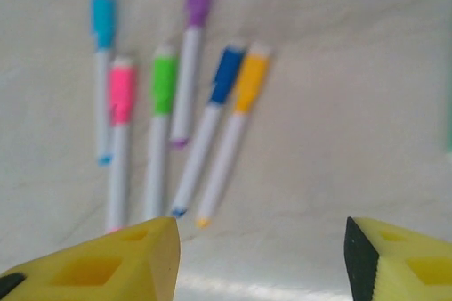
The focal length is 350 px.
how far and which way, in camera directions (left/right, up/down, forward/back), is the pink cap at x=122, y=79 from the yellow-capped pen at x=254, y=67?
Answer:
left 3.2in; down 0.2in; forward 0.6in
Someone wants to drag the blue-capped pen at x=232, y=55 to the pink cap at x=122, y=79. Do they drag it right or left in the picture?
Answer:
left
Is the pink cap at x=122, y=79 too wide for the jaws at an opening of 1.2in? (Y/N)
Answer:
N
